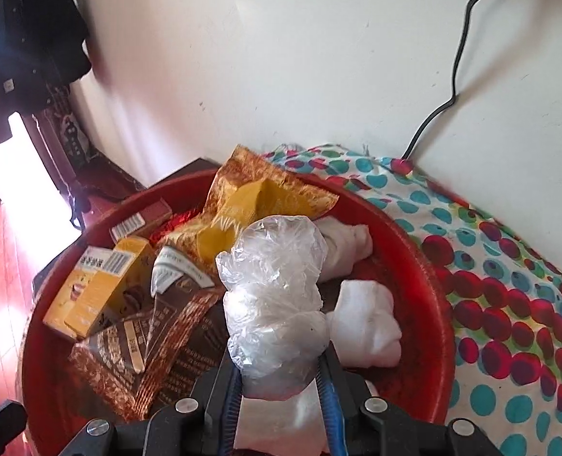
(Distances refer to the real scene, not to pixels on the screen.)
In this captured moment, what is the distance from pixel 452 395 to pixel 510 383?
0.186 feet

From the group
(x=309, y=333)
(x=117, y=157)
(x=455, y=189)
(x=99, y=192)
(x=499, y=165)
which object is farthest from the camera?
(x=117, y=157)

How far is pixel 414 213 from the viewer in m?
0.288

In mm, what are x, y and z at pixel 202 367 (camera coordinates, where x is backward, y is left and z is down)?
(-130, 39, 67)

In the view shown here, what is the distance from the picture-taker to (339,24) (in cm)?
29.1

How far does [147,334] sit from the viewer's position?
0.144m

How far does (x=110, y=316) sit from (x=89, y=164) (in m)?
2.019

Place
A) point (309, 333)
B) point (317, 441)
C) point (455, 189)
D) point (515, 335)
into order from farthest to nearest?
point (455, 189)
point (515, 335)
point (317, 441)
point (309, 333)

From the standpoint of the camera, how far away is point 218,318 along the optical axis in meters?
0.140

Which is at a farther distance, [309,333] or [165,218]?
[165,218]

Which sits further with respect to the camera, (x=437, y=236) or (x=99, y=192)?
(x=99, y=192)

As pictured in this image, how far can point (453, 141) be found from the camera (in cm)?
27.9

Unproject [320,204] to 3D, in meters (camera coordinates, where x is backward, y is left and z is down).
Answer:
(-0.224, -0.030, -0.018)

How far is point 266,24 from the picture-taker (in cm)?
35.9

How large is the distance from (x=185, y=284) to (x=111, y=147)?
158.1 centimetres

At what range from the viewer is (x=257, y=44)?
15.54 inches

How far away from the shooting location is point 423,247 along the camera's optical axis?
25.4cm

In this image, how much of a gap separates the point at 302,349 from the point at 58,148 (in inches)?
52.45

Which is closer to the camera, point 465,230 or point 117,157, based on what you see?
point 465,230

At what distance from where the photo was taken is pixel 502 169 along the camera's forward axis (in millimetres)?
249

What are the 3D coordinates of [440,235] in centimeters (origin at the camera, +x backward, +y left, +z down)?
(-26.4, -15.7, 0.2)

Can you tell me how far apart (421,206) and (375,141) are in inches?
4.39

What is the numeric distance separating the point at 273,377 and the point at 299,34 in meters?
0.398
